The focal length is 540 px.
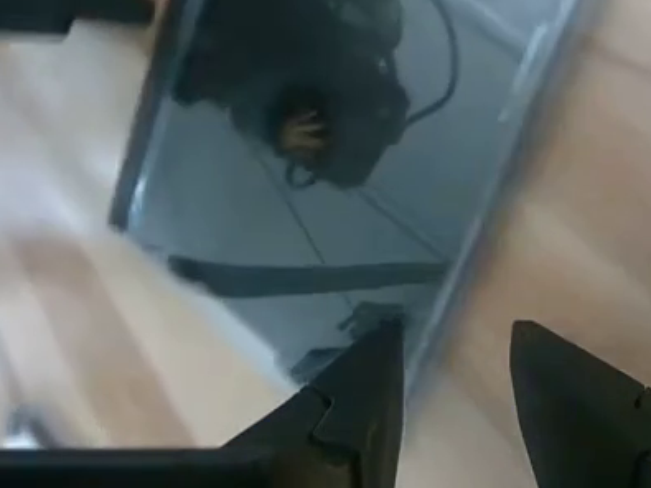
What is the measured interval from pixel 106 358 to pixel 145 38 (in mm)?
130

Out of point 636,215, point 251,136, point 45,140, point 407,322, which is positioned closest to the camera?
point 636,215

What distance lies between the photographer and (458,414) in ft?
0.40

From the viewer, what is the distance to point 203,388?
0.19 meters

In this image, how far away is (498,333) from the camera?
0.12 m

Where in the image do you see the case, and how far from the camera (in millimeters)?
[356,162], 147 millimeters

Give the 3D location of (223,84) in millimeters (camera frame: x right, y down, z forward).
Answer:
(-34, -54, 188)

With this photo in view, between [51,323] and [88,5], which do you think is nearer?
[88,5]

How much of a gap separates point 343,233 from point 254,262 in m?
0.04

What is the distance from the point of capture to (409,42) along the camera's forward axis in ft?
0.44

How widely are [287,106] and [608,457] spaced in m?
0.13

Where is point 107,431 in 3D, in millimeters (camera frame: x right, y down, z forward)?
(-87, 76, 233)

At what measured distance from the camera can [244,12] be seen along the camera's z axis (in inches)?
7.13

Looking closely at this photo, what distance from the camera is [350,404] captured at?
0.07 m

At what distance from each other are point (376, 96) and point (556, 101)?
0.05m

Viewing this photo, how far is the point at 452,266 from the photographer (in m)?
0.12

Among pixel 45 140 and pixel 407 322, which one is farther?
pixel 45 140

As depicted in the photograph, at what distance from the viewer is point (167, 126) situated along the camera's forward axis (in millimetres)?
210
